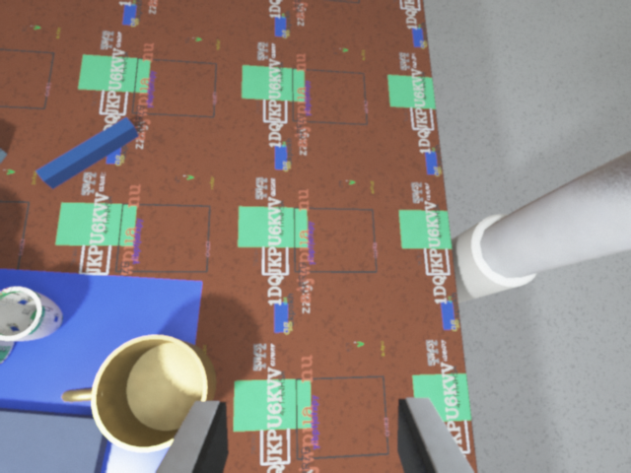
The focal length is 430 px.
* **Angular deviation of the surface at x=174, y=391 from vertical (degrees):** 90
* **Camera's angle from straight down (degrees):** 18
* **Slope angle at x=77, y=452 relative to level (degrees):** 0
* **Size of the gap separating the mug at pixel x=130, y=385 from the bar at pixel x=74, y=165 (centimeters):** 21
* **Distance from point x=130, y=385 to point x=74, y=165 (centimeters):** 25
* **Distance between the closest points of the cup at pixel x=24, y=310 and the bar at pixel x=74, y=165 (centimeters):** 12
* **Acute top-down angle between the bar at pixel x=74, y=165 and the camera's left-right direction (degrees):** 41
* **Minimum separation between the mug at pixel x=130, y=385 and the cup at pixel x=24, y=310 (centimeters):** 6
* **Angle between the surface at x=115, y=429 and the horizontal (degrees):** 90
